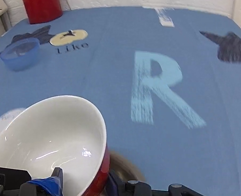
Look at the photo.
1. I want to know how far the brownish glassy dish seen at (122, 163) is from the camera. A rough figure will do.
196 millimeters
2. Range to point (120, 32)? A rough figure will do.
536 millimeters
3. What distance separates point (113, 73) from the camera? A rough figure will do.
384 millimeters
4. What's the z-distance of point (62, 30) from the camera? A rough figure will do.
582 millimeters
5. Say the depth of point (54, 48). A rough figure will do.
492 millimeters
